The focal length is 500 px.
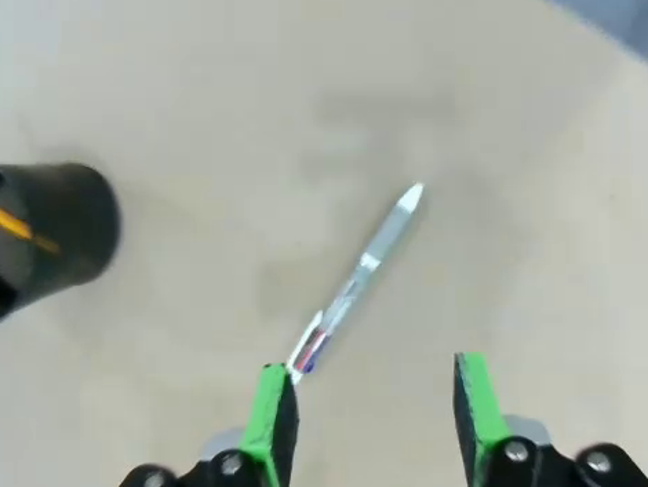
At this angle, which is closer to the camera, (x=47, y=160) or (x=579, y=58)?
(x=579, y=58)

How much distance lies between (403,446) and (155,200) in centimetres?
22.1

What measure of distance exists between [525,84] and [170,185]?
223 mm

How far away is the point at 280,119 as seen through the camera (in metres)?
0.286

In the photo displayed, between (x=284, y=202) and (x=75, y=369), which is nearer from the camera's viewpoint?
(x=284, y=202)

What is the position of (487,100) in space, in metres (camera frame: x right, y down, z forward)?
(0.095, -0.086, 0.277)

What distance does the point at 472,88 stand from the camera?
0.277 metres

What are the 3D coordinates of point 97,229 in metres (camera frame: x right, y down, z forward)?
(-0.135, -0.010, 0.277)

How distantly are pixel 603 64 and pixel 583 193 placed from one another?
0.086 metres

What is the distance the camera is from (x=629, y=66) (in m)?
0.266

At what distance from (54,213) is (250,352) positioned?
144mm

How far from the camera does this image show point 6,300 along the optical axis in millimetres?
246

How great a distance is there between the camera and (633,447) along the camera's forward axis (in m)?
0.294

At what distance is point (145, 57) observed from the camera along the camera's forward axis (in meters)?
0.287

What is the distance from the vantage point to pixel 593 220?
0.917 feet

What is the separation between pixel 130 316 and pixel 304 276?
0.118m

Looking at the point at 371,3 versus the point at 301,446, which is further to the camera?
the point at 301,446

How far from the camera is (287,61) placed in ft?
0.927

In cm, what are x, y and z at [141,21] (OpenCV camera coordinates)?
(-11.8, -14.2, 28.5)

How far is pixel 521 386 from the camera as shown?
0.967 feet

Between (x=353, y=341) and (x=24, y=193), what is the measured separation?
0.665ft
